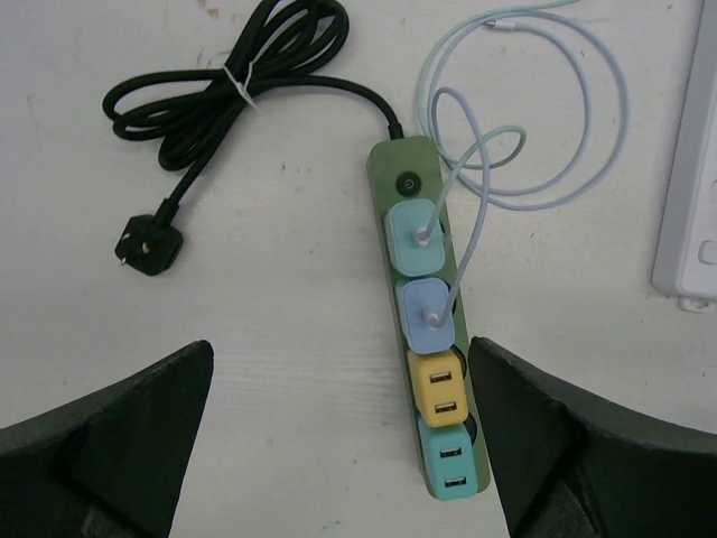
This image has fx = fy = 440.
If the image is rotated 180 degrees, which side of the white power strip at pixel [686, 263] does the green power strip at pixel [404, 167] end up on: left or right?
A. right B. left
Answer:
A.
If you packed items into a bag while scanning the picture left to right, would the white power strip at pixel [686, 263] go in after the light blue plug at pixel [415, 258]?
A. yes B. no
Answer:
A.
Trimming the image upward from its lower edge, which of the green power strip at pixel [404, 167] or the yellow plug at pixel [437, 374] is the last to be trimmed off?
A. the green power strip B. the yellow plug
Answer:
A.
